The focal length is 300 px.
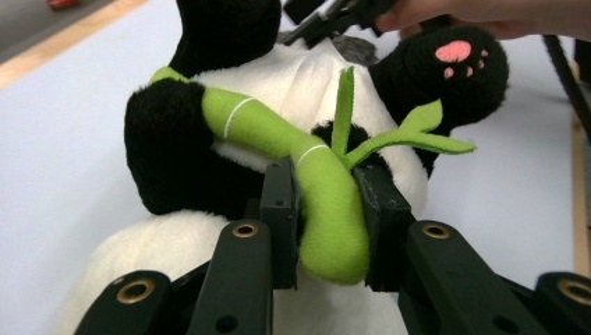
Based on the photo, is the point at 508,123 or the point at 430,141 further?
the point at 508,123

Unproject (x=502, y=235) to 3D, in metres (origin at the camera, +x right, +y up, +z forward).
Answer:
(0.157, -0.051, 0.228)

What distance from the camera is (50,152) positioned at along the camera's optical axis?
9.81 inches

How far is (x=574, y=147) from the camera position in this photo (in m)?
0.28

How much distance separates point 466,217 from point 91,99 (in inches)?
13.63

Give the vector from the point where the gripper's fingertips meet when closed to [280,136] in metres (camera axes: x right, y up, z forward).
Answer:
(-0.015, 0.020, 0.006)

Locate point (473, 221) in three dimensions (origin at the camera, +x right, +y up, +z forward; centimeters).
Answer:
(13.8, -4.1, 23.3)

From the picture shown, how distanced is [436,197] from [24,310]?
0.29 meters

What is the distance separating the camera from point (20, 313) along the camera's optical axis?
0.18m

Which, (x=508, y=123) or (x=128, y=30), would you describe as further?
(x=128, y=30)

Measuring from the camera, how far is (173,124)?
5.24 inches

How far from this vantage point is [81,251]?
0.21 metres

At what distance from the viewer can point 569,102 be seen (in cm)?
31.4

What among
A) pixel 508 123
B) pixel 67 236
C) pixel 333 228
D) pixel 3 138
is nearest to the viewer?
pixel 333 228

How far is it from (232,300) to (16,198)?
0.864ft

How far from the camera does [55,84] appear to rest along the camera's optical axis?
29.5 cm

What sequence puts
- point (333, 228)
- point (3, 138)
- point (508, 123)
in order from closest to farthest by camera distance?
point (333, 228) < point (3, 138) < point (508, 123)

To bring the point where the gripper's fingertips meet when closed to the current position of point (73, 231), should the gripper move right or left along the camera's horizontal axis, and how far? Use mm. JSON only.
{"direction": "left", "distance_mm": 168}

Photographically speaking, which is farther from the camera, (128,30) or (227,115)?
(128,30)

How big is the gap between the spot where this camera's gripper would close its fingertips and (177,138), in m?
0.07

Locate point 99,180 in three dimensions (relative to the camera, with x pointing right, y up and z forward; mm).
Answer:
(-154, -10, 237)

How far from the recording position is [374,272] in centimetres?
8.0

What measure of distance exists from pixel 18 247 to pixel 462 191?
33.1cm

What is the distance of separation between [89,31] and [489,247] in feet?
1.61

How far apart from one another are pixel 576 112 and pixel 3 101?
21.66 inches

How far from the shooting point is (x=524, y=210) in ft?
0.79

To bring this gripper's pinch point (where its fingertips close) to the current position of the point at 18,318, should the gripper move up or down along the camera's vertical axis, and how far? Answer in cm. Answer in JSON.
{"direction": "down", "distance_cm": 8.4}
